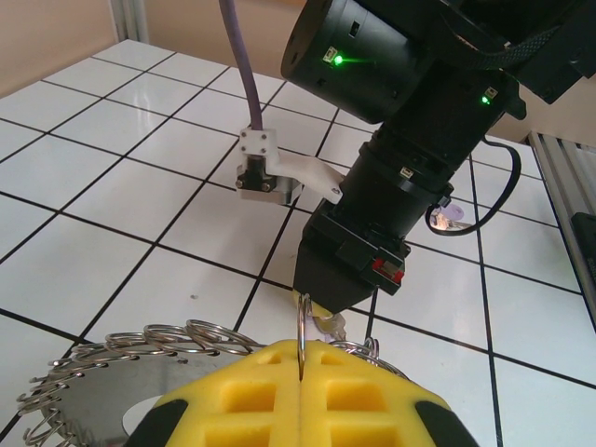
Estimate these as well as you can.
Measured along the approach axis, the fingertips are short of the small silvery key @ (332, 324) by 0.154 m.
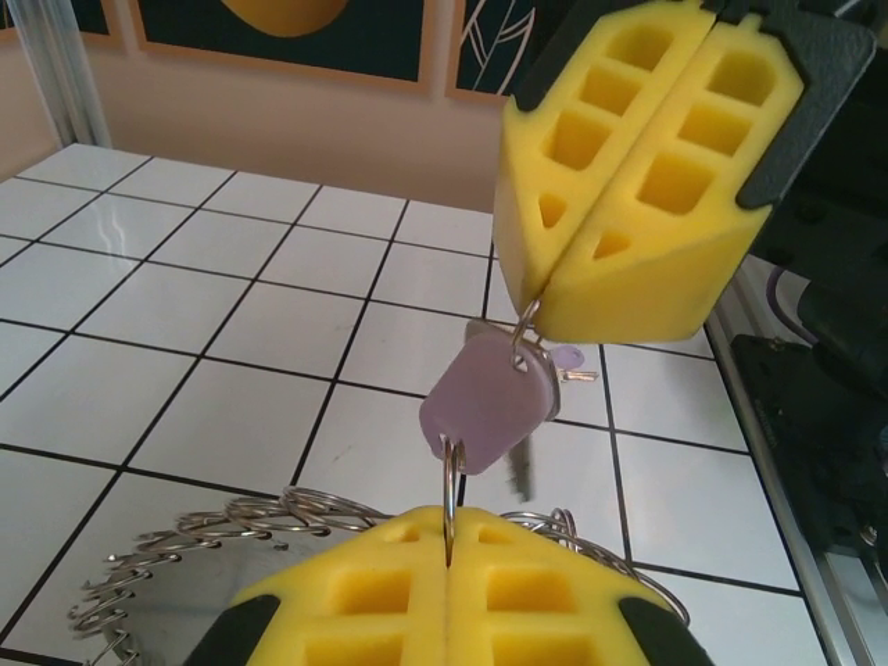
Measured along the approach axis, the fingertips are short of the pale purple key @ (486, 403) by 0.023 m.
